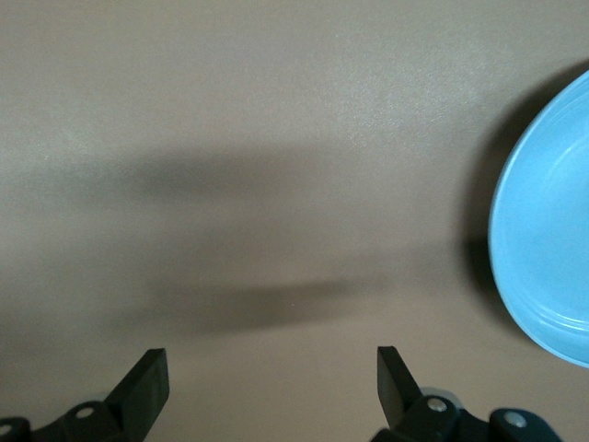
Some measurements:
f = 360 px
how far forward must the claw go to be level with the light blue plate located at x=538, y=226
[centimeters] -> 6.3
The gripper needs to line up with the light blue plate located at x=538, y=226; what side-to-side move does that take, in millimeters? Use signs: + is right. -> +164
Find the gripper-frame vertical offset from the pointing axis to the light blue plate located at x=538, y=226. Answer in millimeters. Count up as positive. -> +50
